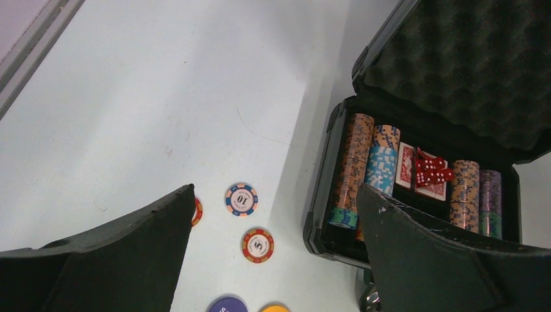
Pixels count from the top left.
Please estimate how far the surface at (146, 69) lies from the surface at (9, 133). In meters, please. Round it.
0.16 meters.
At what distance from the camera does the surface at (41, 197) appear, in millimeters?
289 millimeters.
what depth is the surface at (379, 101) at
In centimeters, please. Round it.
38 centimeters.
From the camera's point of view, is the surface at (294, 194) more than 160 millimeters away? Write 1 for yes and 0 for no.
1
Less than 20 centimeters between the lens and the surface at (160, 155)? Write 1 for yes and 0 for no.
0
